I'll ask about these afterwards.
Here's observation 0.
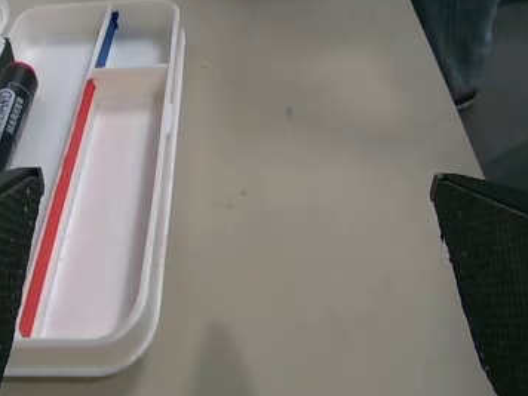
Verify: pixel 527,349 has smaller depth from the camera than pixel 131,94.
yep
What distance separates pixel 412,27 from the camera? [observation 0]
296 millimeters
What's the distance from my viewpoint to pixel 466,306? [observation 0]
97 millimeters
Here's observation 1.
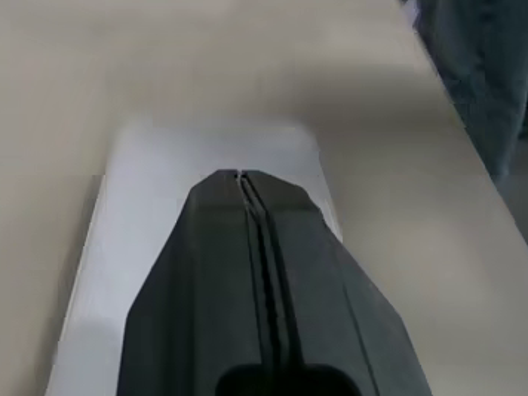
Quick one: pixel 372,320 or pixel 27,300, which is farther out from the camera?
pixel 27,300
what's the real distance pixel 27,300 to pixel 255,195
145 millimeters
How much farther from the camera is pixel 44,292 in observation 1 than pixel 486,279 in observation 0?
111 millimeters
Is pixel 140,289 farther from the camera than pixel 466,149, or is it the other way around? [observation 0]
pixel 466,149
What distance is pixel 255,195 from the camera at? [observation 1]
84 millimeters
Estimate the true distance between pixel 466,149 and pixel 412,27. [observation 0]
86 millimeters
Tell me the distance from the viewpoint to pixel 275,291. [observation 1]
66 millimeters
